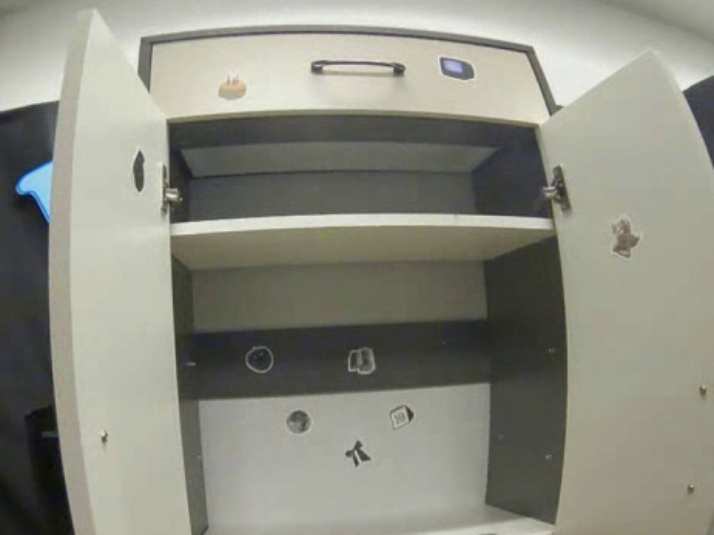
- Estimate depth: point (535, 28).
- 1510 millimeters.
- Is distance camera to point (229, 190) smaller than 1400 millimeters?
- Yes.
- Which is closer: point (546, 531), point (434, 137)?
- Point (546, 531).
- Depth of the dark handle at (355, 68) from the viewer?
- 568 millimeters.
- What's the camera's distance to point (623, 210)?
- 438 millimeters.
- How far does the dark handle at (355, 68) sit from point (229, 190)?
- 314 millimeters.
- At what distance from the camera does point (247, 110) appear?
- 527 millimeters.
